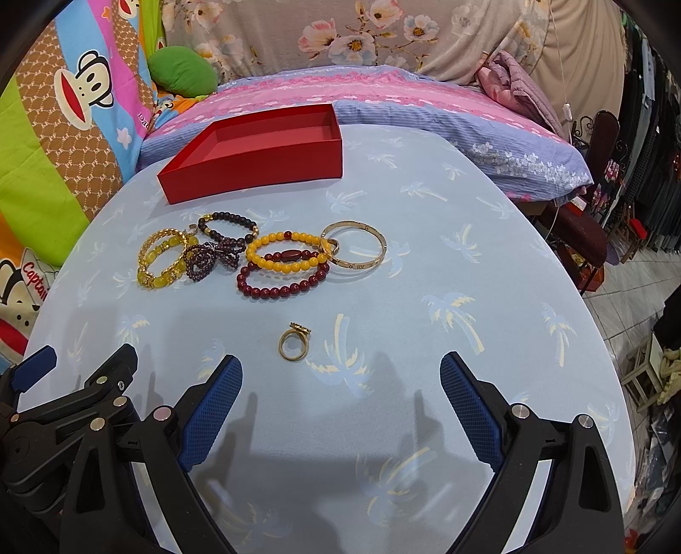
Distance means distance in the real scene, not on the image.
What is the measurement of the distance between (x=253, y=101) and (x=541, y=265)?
73.2 cm

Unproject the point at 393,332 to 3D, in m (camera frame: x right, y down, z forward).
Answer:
(0.035, 0.030, 0.173)

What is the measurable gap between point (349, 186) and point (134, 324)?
268 millimetres

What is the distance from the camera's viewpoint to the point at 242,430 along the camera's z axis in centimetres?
13.2

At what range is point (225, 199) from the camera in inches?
11.27

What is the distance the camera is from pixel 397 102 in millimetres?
513

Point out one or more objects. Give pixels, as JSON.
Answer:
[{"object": "plain gold bangle", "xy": [356, 249]}]

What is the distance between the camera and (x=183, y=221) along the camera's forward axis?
26.5 centimetres

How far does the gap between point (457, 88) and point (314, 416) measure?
1303 millimetres

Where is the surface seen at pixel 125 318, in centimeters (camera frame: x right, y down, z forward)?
(-19.9, 2.9, 18.1)

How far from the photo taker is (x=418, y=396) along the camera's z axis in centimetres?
14.4

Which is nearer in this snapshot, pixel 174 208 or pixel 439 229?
pixel 439 229

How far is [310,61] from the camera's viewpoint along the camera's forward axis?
2.966ft

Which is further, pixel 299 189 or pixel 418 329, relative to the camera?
pixel 299 189

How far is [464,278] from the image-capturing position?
0.200 m

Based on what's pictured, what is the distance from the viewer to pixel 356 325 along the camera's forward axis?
0.580 ft

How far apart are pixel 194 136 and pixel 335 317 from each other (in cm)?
56.2
